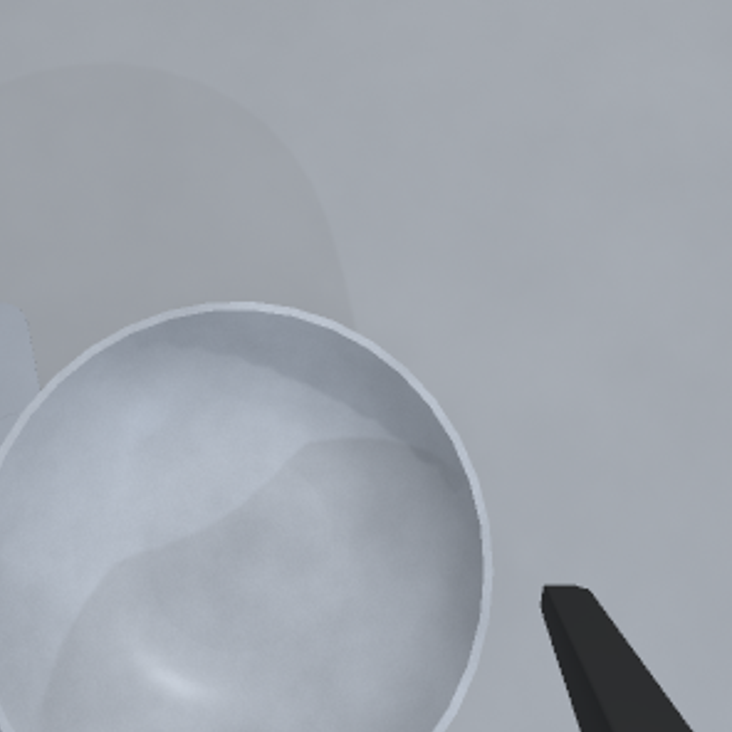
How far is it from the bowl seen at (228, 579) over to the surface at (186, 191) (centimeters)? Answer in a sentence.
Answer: They're about 15.7 centimetres apart.
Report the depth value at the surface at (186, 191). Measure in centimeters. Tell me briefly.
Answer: Roughly 34.8 centimetres.
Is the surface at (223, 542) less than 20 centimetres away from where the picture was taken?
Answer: No
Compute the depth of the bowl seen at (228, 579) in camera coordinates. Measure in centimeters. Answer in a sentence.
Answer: That's 32.2 centimetres.
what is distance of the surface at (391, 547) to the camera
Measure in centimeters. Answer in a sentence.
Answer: The depth is 32.2 centimetres.
